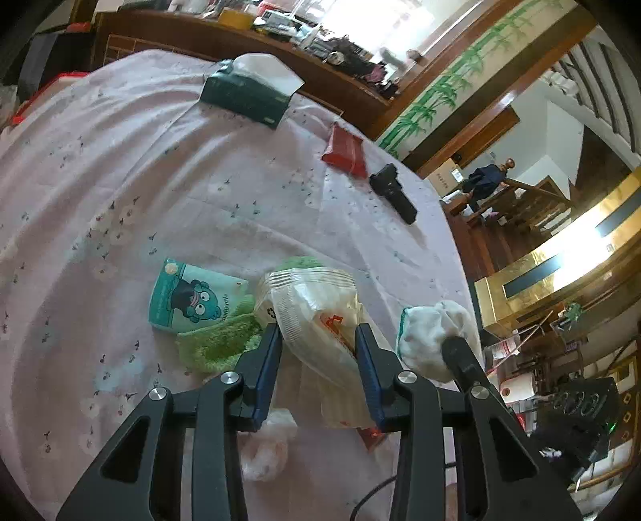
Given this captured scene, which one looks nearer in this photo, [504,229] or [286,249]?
[286,249]

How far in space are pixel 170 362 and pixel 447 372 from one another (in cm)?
20.8

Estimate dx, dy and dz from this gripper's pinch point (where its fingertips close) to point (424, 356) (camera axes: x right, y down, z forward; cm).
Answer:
(8.0, 3.4, 3.7)

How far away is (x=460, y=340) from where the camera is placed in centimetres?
15.2

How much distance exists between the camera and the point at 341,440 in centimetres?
18.6

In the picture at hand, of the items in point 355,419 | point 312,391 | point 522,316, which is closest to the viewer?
point 355,419

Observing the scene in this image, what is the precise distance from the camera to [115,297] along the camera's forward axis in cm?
14.4

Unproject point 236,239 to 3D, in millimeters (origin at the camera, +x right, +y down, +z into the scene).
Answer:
(-82, -28, 234)

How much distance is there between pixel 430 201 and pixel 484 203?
2.875m

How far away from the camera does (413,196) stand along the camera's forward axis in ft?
1.723

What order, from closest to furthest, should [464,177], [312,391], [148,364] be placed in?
[148,364]
[312,391]
[464,177]

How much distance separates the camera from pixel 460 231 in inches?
101.93

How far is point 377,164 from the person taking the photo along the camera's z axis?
494 millimetres

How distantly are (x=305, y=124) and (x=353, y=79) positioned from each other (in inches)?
13.40

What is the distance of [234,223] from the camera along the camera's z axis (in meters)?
0.241

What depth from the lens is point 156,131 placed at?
23.1cm

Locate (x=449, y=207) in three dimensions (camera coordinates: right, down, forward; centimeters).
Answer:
(169.3, -77.0, 283.8)

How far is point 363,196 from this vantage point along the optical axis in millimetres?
400

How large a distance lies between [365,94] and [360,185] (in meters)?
0.427

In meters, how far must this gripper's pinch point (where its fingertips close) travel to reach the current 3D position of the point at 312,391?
0.103

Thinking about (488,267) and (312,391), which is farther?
(488,267)

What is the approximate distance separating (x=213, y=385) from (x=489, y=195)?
10.588 feet

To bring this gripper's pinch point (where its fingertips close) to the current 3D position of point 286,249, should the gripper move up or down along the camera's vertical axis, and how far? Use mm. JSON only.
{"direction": "up", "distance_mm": 53}

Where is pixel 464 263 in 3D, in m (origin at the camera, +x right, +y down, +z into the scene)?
(1.521, -0.039, 2.286)

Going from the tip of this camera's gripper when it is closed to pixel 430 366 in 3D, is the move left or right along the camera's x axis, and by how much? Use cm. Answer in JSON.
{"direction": "right", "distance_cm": 8.4}

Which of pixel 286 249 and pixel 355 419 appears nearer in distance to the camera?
pixel 355 419

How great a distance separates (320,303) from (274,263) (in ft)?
0.469
